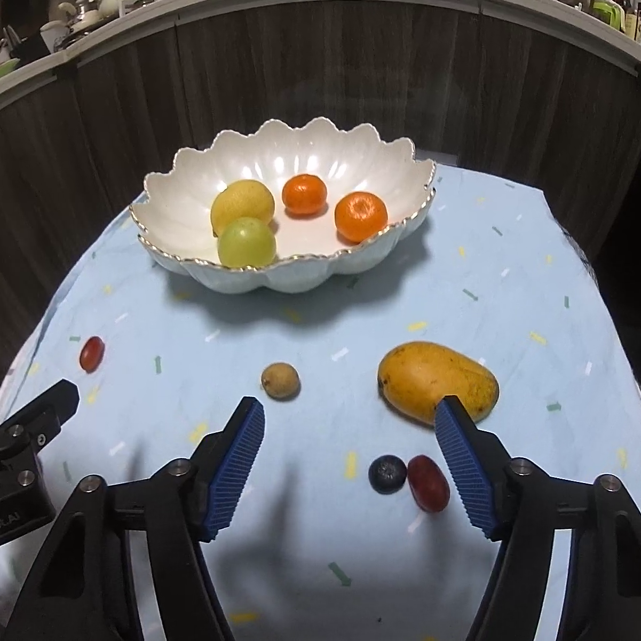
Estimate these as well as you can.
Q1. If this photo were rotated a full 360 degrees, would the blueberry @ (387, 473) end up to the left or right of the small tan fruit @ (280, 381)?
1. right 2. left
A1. 1. right

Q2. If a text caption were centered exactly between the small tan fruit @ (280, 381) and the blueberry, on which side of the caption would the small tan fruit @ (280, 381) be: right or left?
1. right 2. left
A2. 2. left

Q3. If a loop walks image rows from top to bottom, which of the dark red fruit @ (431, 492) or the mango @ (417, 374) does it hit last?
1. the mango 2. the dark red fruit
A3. 2. the dark red fruit

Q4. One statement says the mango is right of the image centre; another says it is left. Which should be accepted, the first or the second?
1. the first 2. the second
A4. 1. the first

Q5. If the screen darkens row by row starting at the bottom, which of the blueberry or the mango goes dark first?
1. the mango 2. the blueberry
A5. 2. the blueberry

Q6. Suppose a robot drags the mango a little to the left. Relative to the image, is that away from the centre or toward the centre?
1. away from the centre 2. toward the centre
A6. 2. toward the centre

